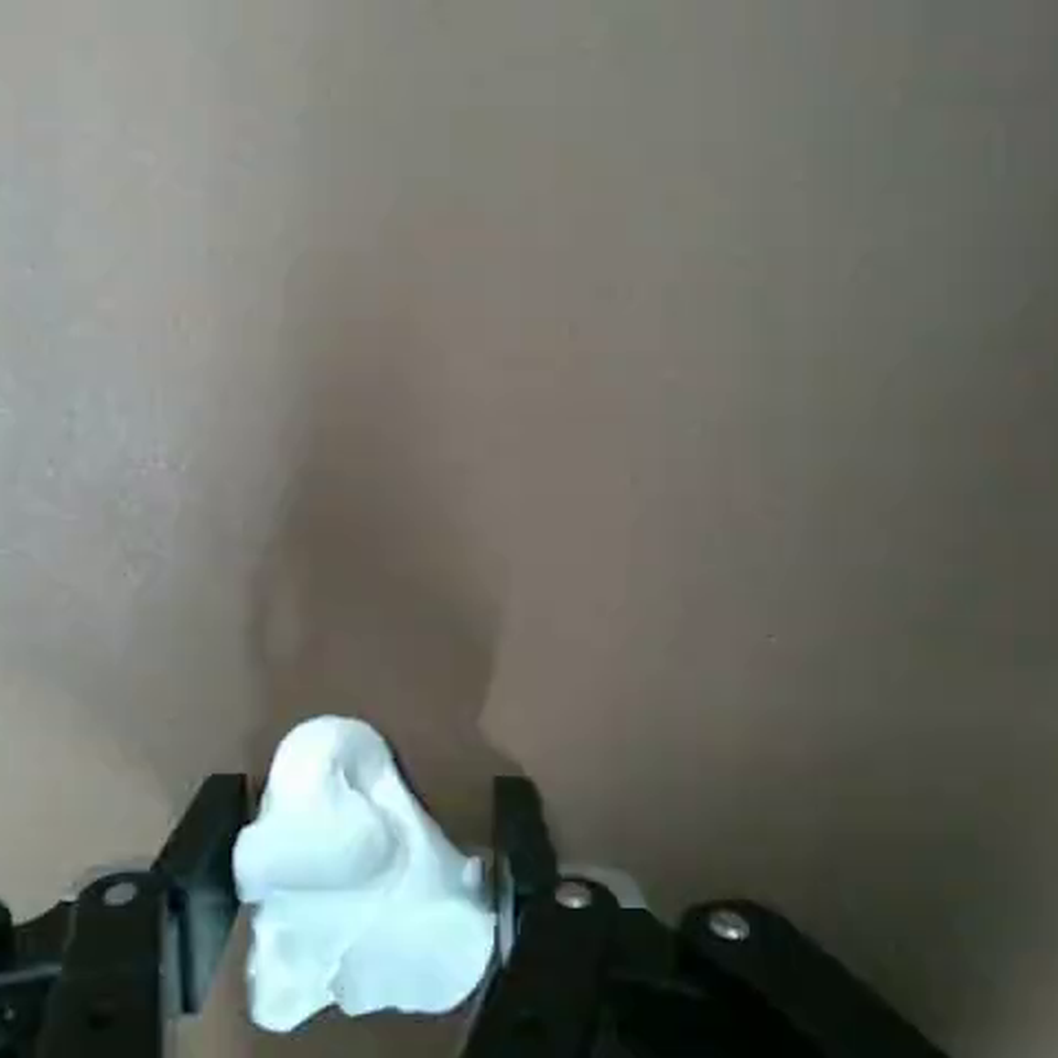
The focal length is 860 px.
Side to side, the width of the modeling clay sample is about 0.040 m.
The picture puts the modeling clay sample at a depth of 0.132 m.
